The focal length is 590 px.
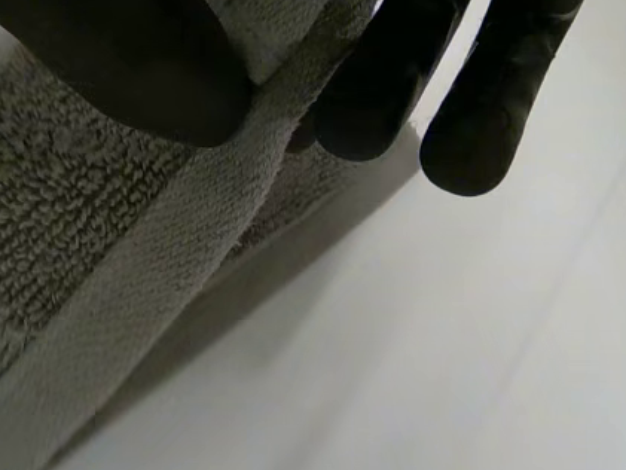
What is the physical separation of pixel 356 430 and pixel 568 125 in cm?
25.9

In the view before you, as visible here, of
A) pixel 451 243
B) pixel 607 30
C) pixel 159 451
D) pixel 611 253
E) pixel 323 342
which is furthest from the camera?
pixel 607 30

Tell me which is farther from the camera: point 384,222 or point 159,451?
point 384,222

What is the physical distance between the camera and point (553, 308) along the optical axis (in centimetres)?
29.9

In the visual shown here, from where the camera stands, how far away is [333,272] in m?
0.23

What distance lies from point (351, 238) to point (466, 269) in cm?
6.4

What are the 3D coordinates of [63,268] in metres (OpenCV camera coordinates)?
(-0.066, 0.009, 0.153)

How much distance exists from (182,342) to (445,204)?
149 mm

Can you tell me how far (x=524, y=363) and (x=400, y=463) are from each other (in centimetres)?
8.8

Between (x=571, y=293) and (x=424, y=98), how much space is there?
0.13m

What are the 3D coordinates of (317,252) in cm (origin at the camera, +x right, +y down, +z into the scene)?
(0.2, 0.6, 22.7)

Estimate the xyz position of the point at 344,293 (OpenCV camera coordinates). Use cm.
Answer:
(1.2, 2.2, 22.7)

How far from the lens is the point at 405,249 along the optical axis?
25.4 centimetres

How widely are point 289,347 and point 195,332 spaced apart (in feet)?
0.11

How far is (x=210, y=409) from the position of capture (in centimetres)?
18.3

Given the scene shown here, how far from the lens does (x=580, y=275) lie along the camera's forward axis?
1.061 ft

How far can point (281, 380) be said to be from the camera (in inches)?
7.89

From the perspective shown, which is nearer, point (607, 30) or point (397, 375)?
point (397, 375)

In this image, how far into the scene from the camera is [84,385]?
15.5cm

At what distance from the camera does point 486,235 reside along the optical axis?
0.947ft

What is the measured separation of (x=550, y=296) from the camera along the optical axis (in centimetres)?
30.1

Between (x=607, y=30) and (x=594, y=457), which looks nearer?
(x=594, y=457)

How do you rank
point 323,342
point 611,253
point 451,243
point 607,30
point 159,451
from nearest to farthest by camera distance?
point 159,451
point 323,342
point 451,243
point 611,253
point 607,30
